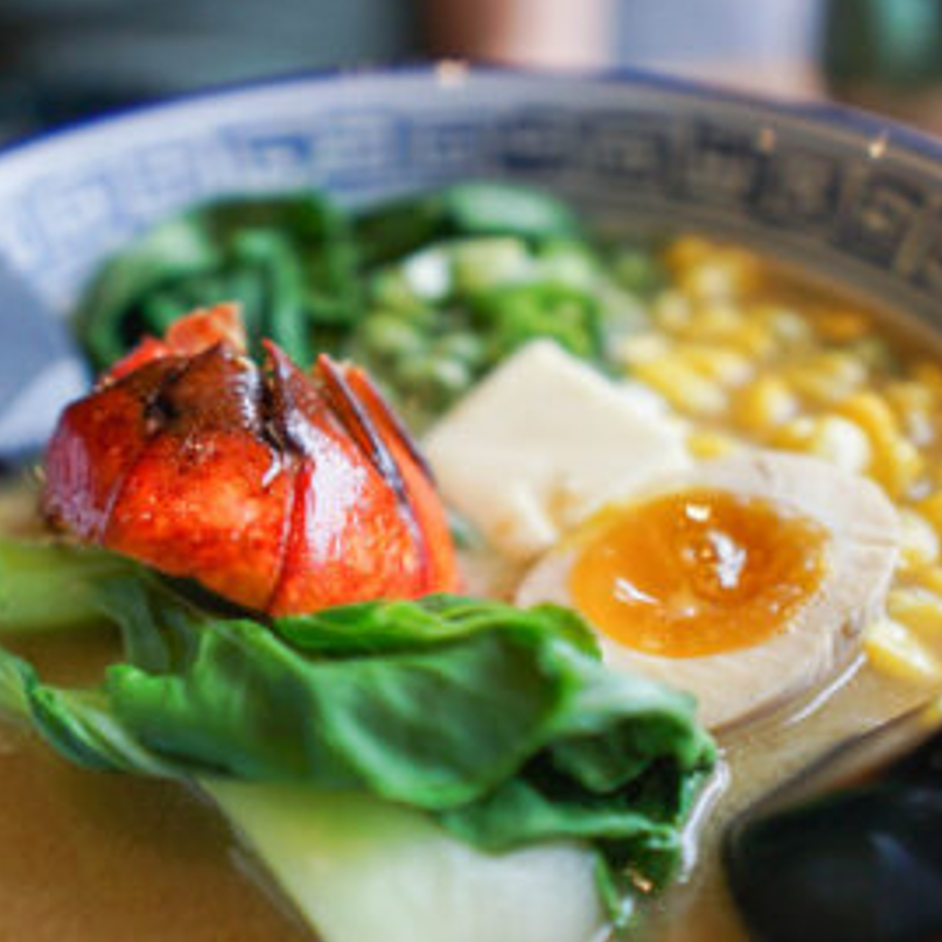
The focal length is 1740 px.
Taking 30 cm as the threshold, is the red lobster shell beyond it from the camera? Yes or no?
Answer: No
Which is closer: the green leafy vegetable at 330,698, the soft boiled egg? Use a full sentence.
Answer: Of the green leafy vegetable at 330,698 and the soft boiled egg, the camera is closer to the green leafy vegetable.
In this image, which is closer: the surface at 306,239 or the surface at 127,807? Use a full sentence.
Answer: Between the surface at 306,239 and the surface at 127,807, the one closer to the camera is the surface at 127,807.
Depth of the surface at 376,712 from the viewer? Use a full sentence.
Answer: Looking through the camera, the surface at 376,712 is about 17.9 cm away.
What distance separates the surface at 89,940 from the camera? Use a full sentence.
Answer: The camera sees the surface at 89,940 at a depth of 19.3 cm.
